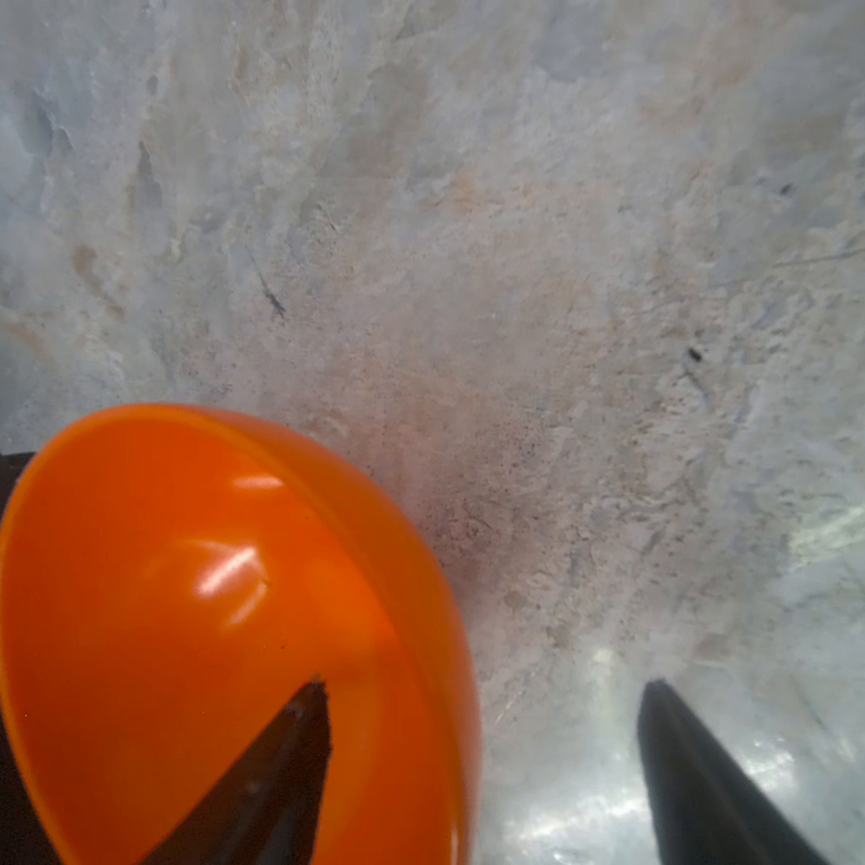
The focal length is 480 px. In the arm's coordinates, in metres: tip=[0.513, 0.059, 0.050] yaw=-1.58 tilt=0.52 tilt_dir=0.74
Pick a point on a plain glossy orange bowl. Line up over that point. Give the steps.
Plain glossy orange bowl: at (210, 569)
Spot straight below the gripper: (523, 631)
Offset right in the picture ~ -0.069 m
Offset up in the picture ~ 0.018 m
Picture right, in the arm's axes = (cos(yaw), sin(yaw)) = (cos(-1.58), sin(-1.58)) = (-0.009, -1.000)
Picture up, in the arm's axes = (-sin(yaw), cos(yaw)) = (1.000, -0.009)
Move = offset right * picture right + offset up * picture up = -0.069 * (-0.009, -1.000) + 0.018 * (1.000, -0.009) = (0.019, 0.069) m
Goal = tip + move = (0.513, 0.059) + (0.019, 0.069) = (0.532, 0.128) m
Length of the move = sqrt(0.019**2 + 0.069**2) = 0.072 m
Lined up to begin with (within 0.02 m)? 0.072 >= 0.02, so no
